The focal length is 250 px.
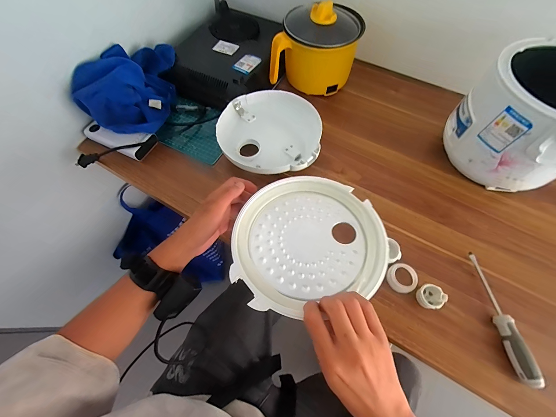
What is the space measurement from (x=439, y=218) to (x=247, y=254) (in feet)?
1.23

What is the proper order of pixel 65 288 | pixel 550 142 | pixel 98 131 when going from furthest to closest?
pixel 65 288 → pixel 98 131 → pixel 550 142

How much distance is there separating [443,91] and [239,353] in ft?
2.55

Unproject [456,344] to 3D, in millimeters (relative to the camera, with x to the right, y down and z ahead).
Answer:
(266, 203, 374)

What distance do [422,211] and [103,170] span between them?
0.75 metres

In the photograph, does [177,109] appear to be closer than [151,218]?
Yes

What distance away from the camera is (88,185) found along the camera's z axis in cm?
64.6

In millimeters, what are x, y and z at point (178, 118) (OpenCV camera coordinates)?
(-232, -211, 587)

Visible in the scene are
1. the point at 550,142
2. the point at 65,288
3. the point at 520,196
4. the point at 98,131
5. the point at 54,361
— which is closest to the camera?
the point at 54,361

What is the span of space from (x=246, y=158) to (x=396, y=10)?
52.8 centimetres

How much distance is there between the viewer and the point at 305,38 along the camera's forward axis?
54.6 centimetres

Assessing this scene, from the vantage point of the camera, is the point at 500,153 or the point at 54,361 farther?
the point at 500,153

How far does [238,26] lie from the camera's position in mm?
663

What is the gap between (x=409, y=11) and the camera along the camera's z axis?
0.60 metres

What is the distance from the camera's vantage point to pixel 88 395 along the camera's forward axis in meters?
0.28

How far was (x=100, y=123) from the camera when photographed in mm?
507

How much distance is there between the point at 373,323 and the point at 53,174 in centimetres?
94.2

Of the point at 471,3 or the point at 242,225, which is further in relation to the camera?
the point at 471,3

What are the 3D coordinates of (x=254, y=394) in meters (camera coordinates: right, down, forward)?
(-0.044, 0.340, 0.459)

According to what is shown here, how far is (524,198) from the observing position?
485 mm

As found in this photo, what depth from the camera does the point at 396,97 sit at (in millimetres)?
626

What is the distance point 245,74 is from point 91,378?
0.59 metres

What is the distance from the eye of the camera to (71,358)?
306 mm
